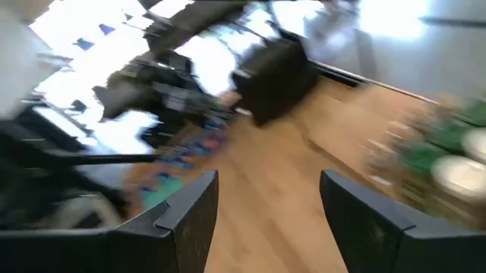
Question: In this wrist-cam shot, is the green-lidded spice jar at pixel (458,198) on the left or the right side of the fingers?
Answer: From what I can see, right.

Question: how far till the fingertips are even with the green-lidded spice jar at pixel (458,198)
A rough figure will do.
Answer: I'd say 13 cm.

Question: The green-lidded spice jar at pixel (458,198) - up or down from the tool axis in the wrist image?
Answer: In the picture, down.

